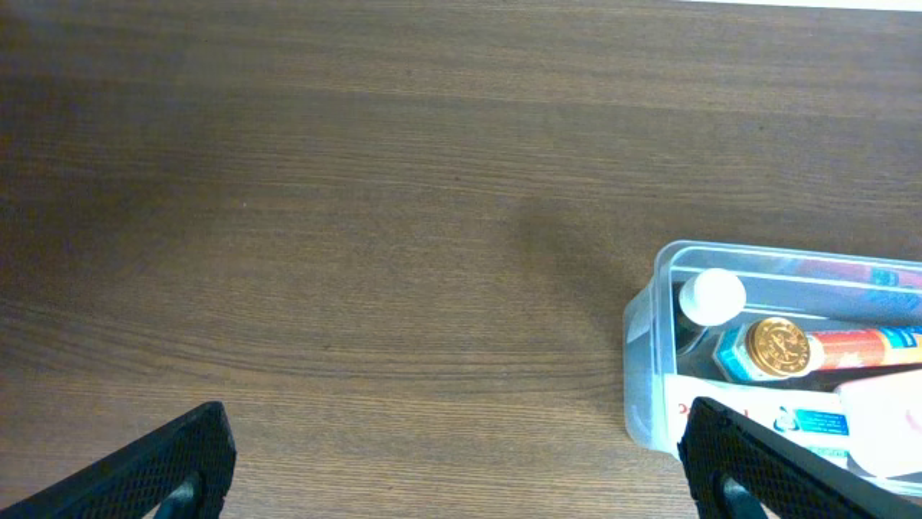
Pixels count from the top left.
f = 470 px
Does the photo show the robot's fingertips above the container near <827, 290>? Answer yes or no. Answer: No.
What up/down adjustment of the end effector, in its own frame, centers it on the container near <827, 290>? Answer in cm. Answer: The TCP, moving up or down in the gripper's own frame to center on the container near <827, 290>, needs to go 9.1 centimeters down.
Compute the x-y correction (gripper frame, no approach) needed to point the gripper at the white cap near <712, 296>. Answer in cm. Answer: Shift 14.3 centimeters to the right and 6.2 centimeters down.
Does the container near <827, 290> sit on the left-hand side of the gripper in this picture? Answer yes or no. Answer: No.
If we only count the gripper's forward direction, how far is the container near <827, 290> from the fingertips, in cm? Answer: The container near <827, 290> is 21.5 centimeters ahead.
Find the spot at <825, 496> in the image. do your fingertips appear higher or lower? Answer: In the image, the fingertips appear higher than the spot at <825, 496>.
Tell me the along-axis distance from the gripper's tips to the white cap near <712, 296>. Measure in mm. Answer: Something like 159 millimeters.
